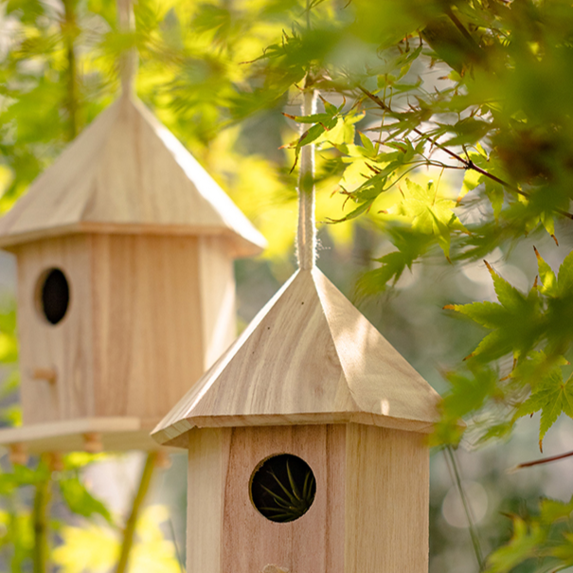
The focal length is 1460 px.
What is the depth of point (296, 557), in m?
0.708
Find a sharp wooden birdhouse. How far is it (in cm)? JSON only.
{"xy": [306, 496], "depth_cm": 72.2}
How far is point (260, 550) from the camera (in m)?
0.716
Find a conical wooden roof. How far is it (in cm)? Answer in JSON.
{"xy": [306, 371], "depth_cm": 70.1}
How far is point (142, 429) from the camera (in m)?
0.909
